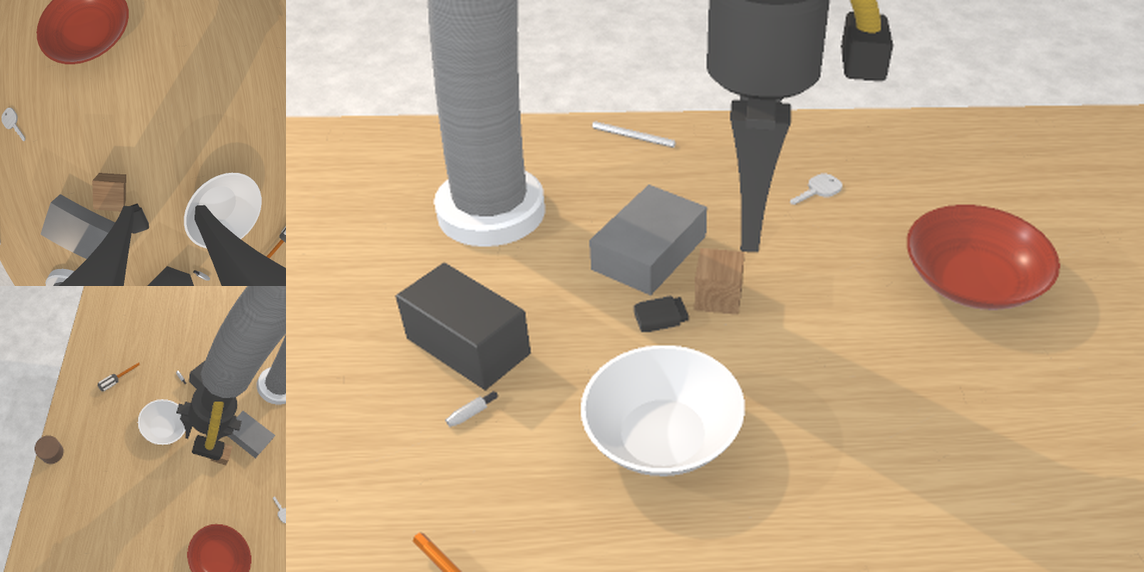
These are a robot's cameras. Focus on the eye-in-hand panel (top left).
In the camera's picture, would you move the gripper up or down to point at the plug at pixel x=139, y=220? down
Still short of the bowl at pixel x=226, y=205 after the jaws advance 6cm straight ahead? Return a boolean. true
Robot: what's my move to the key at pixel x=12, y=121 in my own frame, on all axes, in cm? 20.2 to the left, 6.5 up, 10.2 forward
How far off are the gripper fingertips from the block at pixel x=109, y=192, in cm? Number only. 9.5
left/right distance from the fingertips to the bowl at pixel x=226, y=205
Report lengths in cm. 9.4 to the right
